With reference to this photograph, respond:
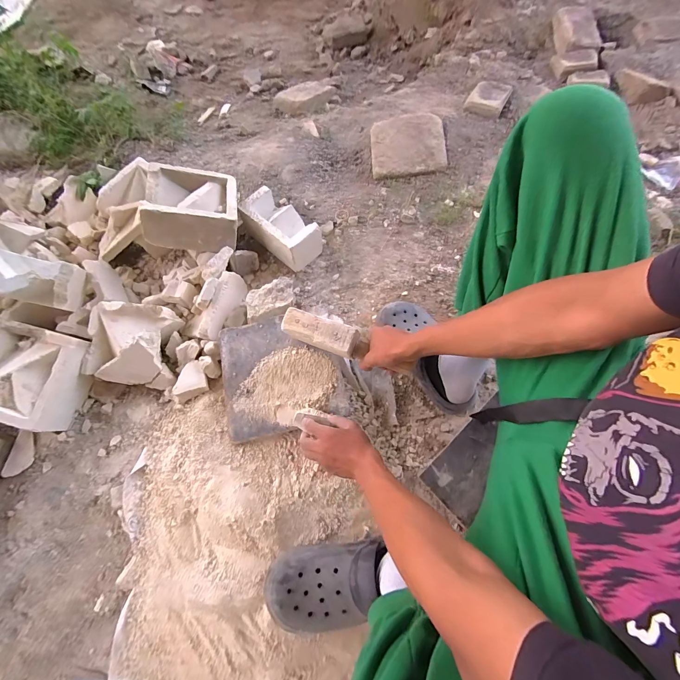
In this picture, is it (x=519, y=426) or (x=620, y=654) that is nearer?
(x=620, y=654)

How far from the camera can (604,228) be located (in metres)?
0.35

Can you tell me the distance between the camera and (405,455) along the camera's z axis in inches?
25.79

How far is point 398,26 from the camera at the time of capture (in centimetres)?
141.3

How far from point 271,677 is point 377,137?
1191mm

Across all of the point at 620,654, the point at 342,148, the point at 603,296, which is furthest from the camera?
the point at 342,148

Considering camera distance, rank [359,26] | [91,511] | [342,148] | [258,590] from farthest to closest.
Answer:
[359,26] > [342,148] > [91,511] > [258,590]

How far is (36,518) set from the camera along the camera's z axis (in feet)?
2.13

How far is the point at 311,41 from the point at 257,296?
61.06 inches

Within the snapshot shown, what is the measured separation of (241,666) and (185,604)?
0.13 m

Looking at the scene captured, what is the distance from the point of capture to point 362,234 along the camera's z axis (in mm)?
848

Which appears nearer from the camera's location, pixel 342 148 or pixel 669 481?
pixel 669 481

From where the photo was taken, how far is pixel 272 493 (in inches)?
22.93

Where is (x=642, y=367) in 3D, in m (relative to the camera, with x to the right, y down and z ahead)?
(0.244, 0.022, 0.259)

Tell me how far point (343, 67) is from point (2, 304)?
157.1 cm

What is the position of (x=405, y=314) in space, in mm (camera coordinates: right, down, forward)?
(140, -54, 688)

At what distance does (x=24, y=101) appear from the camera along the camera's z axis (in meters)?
1.01

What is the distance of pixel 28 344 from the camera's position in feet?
2.31

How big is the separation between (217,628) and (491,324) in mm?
622

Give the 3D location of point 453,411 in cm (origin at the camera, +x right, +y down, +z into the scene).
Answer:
(23.1, 14.6, 65.4)

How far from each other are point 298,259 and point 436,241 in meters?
0.36

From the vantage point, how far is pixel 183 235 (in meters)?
0.73
